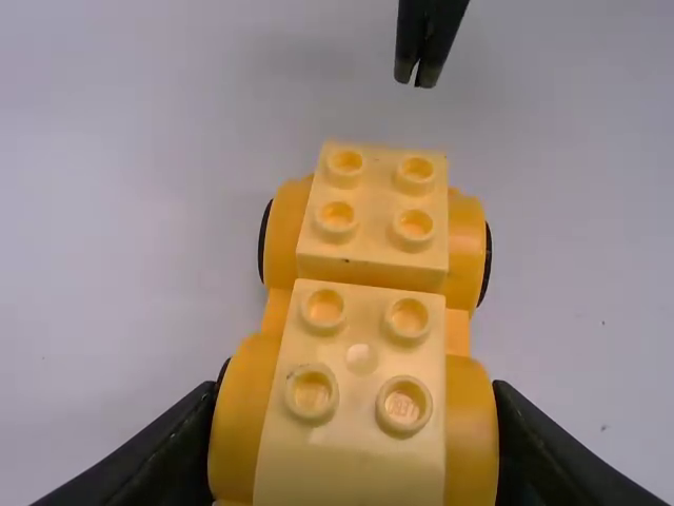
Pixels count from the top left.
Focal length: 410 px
The light yellow block at [354, 429] is located 26 mm from the end effector's fingertips.
